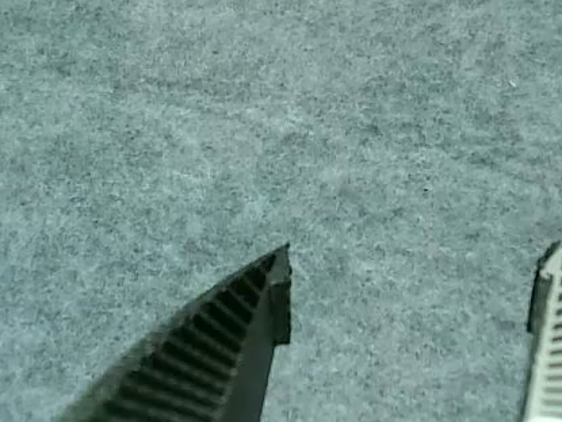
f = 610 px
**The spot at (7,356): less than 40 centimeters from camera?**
yes

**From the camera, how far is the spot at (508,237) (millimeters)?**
169 millimeters

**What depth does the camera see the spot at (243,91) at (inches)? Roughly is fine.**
8 inches

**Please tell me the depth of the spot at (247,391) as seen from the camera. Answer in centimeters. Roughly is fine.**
10 centimeters

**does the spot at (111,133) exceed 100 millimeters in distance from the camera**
yes

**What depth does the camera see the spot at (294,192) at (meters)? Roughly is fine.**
0.18 meters

